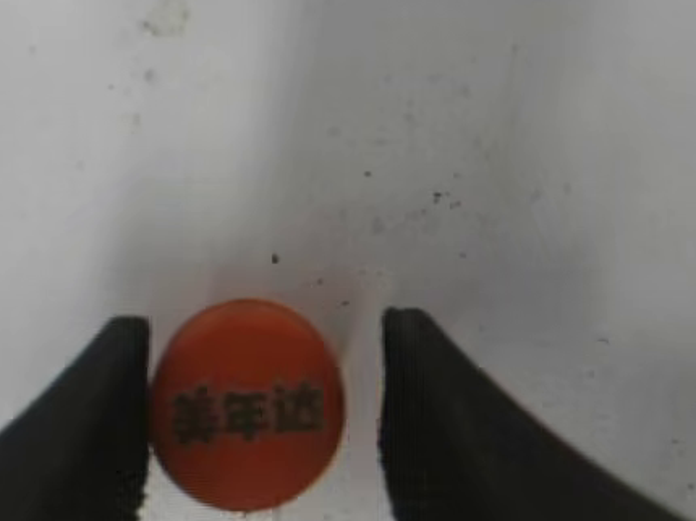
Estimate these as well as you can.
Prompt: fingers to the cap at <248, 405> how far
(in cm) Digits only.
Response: 1.3

